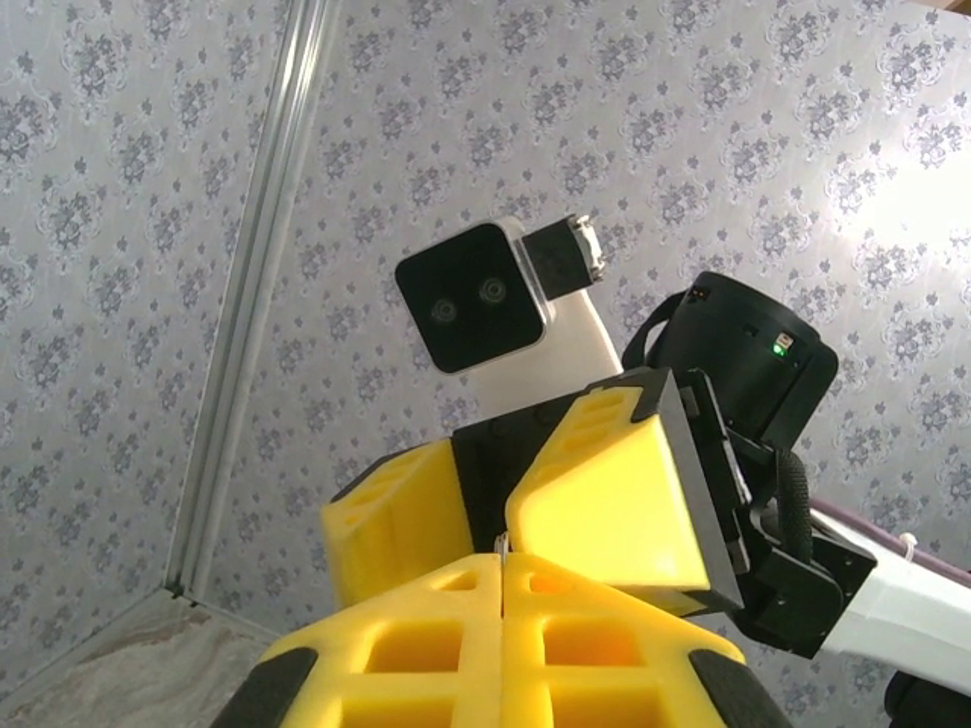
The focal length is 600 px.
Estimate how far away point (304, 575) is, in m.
0.839
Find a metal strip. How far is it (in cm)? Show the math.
Position in the image: (311, 23)
Edge pixels: (228, 289), (266, 298)
Span in the image = sqrt((266 - 228)^2 + (298 - 289)^2) = 39 px
True span: about 4.7 cm
Distance from the camera = focal length * true span / span in the image = 600 * 4.7 / 39 = 72.3 cm
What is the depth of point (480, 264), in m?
0.186
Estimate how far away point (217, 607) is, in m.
0.857
